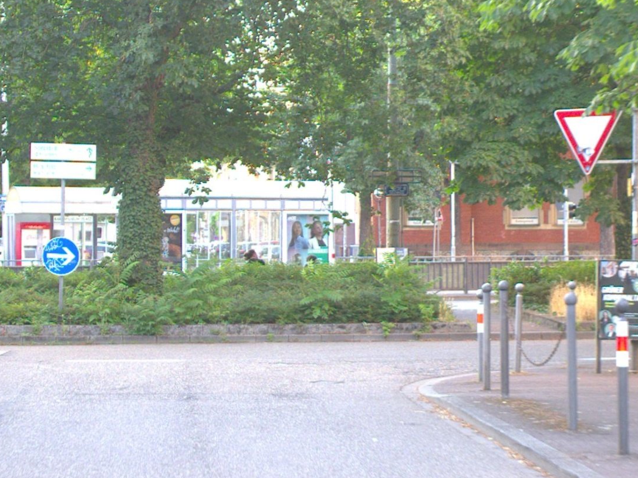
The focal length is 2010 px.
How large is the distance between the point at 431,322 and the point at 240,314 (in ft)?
9.80

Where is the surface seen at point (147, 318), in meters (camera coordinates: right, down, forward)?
(-2.66, 1.22, 31.08)

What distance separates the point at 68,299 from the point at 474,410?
1558 centimetres

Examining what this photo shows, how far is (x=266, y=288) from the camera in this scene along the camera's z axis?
3178 cm

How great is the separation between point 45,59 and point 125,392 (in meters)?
14.0

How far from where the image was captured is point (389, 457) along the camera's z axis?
13851mm

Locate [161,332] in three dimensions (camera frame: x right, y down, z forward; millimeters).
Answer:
(-2416, 1417, 30735)

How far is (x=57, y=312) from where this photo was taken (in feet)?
102

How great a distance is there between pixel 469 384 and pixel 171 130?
14.0 meters

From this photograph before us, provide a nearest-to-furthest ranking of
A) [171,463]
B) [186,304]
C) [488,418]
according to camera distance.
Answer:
[171,463] → [488,418] → [186,304]

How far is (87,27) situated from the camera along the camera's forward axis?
106ft

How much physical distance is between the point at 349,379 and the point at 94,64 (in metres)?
12.2

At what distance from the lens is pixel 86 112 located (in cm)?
3400

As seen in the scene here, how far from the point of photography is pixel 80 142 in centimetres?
3144

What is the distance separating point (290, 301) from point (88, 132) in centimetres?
503

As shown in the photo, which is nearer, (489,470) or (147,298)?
(489,470)

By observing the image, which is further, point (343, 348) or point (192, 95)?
point (192, 95)

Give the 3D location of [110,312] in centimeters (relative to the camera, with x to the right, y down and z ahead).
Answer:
(-324, 114, 3121)

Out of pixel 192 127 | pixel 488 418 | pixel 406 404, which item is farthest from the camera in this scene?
pixel 192 127

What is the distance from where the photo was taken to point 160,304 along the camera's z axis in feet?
102

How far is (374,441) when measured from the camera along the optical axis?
14.9 meters

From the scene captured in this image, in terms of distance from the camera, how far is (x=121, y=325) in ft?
102

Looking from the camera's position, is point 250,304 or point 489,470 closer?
point 489,470
